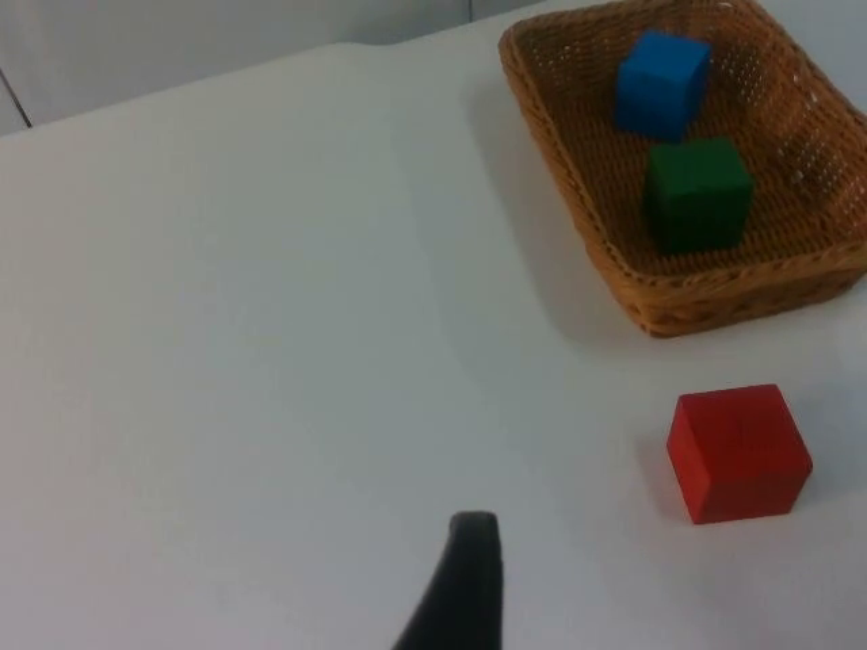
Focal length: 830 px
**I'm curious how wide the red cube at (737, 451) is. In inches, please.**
Around 2.7 inches, I'd say.

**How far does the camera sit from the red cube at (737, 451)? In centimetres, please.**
Its depth is about 39.6 centimetres.

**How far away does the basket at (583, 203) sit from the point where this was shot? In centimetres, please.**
I'd say 49.0 centimetres.

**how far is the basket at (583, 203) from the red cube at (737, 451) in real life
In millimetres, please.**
It's about 173 millimetres.

